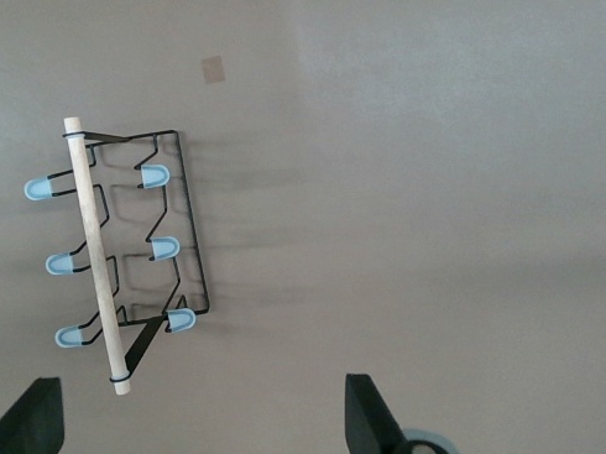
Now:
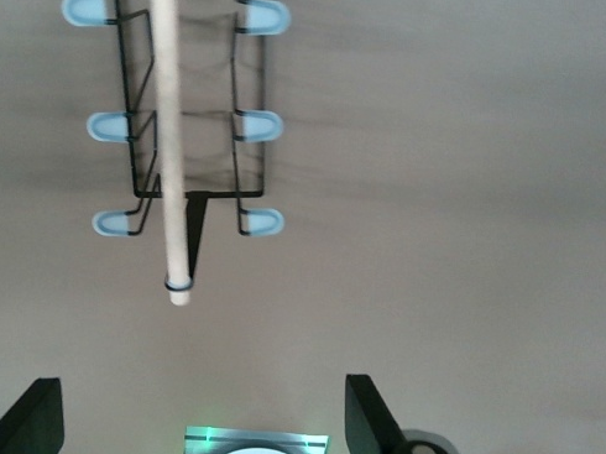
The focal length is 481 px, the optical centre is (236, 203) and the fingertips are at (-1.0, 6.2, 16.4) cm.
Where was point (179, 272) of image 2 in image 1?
[118, 366]
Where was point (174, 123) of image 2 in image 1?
[98, 252]
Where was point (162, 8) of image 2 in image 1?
[80, 180]
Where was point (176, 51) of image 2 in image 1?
[93, 205]
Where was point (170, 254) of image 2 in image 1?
[109, 351]
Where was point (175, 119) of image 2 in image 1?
[98, 249]
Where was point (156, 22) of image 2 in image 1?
[78, 189]
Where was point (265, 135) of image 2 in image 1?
[169, 254]
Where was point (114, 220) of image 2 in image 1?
[71, 334]
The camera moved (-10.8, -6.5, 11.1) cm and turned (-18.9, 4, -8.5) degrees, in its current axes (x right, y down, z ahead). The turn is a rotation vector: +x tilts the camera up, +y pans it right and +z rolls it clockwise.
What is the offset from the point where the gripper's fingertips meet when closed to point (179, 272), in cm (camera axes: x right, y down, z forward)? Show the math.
In image 1: (118, 366)
Lens distortion: small
Without the rotation = (118, 366) rotated by (18.9, -4, 8.5) degrees = (77, 183)
Disparity in x = 77 - 179 = -102 px
Pixels from centre = 77 - 236 = -159 px
Depth = (focal length * move right - pixels from centre * move ahead) / disparity = (481 * (-10.8) - (-159) * 11.1) / (-102) = (-5194.8 - (-1764.9)) / (-102) = -3429.9 / (-102) = 33.6 cm
Right of the camera = (x - centre x) * depth / focal length = (179 - 236) * 33.6 / 481 = -4.0 cm
Down from the camera = (y - centre y) * depth / focal length = (272 - 203) * 33.6 / 481 = 4.8 cm
Offset = (right, down, depth) - fingertips = (-4.0, 4.8, 33.6) - (-1.0, 6.2, 16.4) = (-3.0, -1.4, 17.2) cm
Is that point where the fingertips would close? no
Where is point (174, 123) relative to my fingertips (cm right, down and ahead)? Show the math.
In image 1: (98, 252)
Lens distortion: small
Without the rotation = (98, 252) rotated by (18.9, -4, 8.5) degrees = (62, 66)
Disparity in x = 62 - 174 = -112 px
Pixels from centre = 62 - 236 = -174 px
Depth = (focal length * move right - pixels from centre * move ahead) / disparity = (481 * (-10.8) - (-174) * 11.1) / (-112) = (-5194.8 - (-1931.4)) / (-112) = -3263.4 / (-112) = 29.1 cm
Right of the camera = (x - centre x) * depth / focal length = (174 - 236) * 29.1 / 481 = -3.8 cm
Down from the camera = (y - centre y) * depth / focal length = (123 - 203) * 29.1 / 481 = -4.8 cm
Offset = (right, down, depth) - fingertips = (-3.8, -4.8, 29.1) - (-1.0, 6.2, 16.4) = (-2.8, -11.0, 12.7) cm
Is that point where the fingertips would close? no
